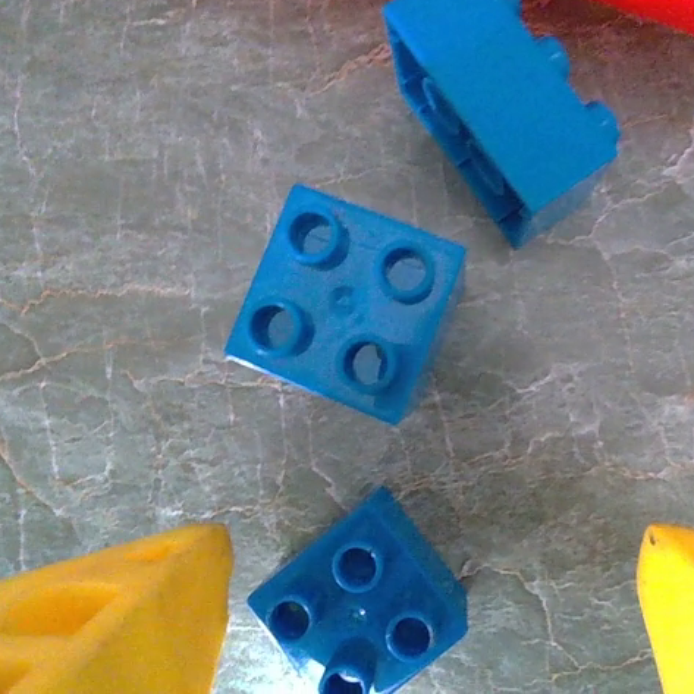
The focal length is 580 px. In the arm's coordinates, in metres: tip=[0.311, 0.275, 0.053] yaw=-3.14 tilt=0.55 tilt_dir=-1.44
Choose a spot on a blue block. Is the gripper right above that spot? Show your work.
Blue block: at (361, 612)
Spot straight below the gripper: (448, 507)
Gap right in the image ~ -0.016 m
Gap up in the image ~ -0.016 m
Image right, in the arm's axes = (cos(yaw), sin(yaw)) = (cos(-3.14), sin(-3.14)) = (-1.000, -0.002)
Image up, in the arm's axes = (-sin(yaw), cos(yaw)) = (0.002, -1.000)
Move = gap right * image right + gap up * image up = -0.016 * (-1.000, -0.002) + (-0.016) * (0.002, -1.000) = (0.016, 0.016) m
Goal = tip + move = (0.311, 0.275) + (0.016, 0.016) = (0.327, 0.291) m
Length of the move = sqrt(0.016**2 + 0.016**2) = 0.023 m
Lined up (within 0.02 m)? 0.023 >= 0.02, so no
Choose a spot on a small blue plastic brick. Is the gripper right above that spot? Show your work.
Small blue plastic brick: at (484, 85)
Spot straight below the gripper: (448, 507)
Gap right in the image ~ 0.008 m
Gap up in the image ~ 0.082 m
Image right, in the arm's axes = (cos(yaw), sin(yaw)) = (cos(-3.14), sin(-3.14)) = (-1.000, -0.002)
Image up, in the arm's axes = (-sin(yaw), cos(yaw)) = (0.002, -1.000)
Move = gap right * image right + gap up * image up = 0.008 * (-1.000, -0.002) + 0.082 * (0.002, -1.000) = (-0.008, -0.082) m
Goal = tip + move = (0.311, 0.275) + (-0.008, -0.082) = (0.303, 0.193) m
Length of the move = sqrt((-0.008)**2 + (-0.082)**2) = 0.082 m
Lined up (within 0.02 m)? 0.082 >= 0.02, so no
